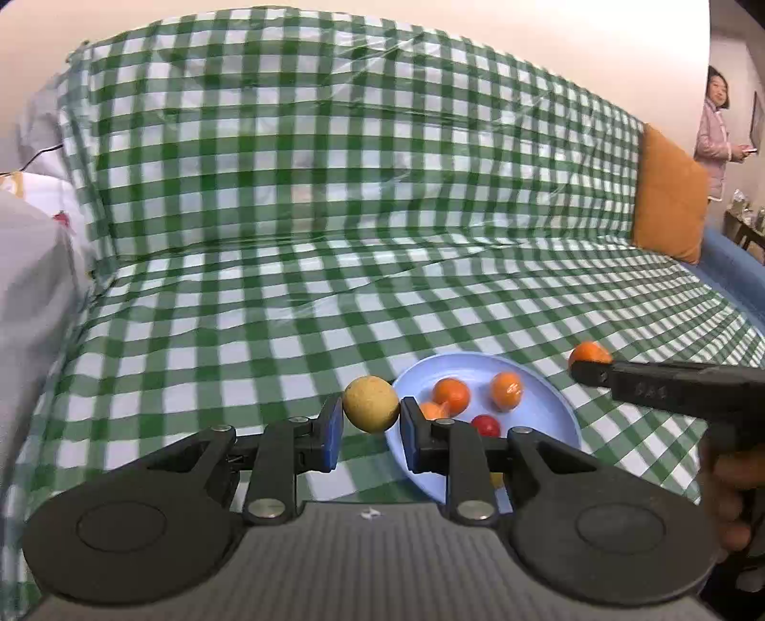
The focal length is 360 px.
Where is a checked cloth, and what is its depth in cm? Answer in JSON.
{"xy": [314, 201], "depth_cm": 58.0}
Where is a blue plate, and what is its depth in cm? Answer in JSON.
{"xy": [543, 408], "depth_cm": 35.2}
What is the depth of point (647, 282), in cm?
71.6
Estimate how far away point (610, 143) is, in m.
0.78
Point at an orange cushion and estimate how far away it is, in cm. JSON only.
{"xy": [660, 184], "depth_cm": 82.0}
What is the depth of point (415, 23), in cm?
52.9
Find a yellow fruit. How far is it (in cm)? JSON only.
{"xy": [370, 401], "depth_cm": 13.7}
